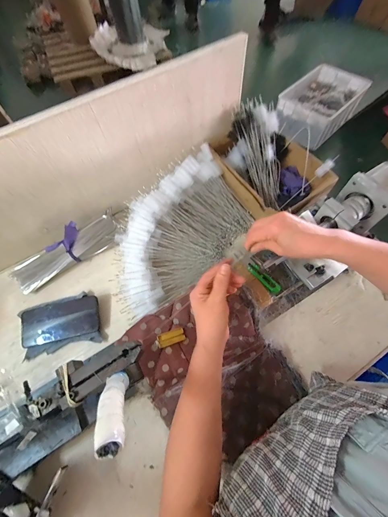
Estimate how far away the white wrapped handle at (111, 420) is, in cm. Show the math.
Edges: (114, 374), (107, 458)
Real size parallel to the image plane ≈ 9.0 cm
Size in the image = sqrt((114 - 107)^2 + (458 - 374)^2) = 84 px
Focal length ≈ 220 px
Distance from the camera = focal length * real size / size in the image = 220 * 9.0 / 84 = 23.6 cm
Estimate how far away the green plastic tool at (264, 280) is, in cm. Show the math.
Edges: (249, 263), (280, 294)
Real size parallel to the image plane ≈ 9.1 cm
Size in the image = sqrt((280 - 249)^2 + (294 - 263)^2) = 44 px
Distance from the camera = focal length * real size / size in the image = 220 * 9.1 / 44 = 45.5 cm
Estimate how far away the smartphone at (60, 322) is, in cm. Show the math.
Edges: (21, 329), (99, 311)
Real size parallel to the image plane ≈ 17.0 cm
Size in the image = sqrt((99 - 21)^2 + (329 - 311)^2) = 80 px
Distance from the camera = focal length * real size / size in the image = 220 * 17.0 / 80 = 46.8 cm
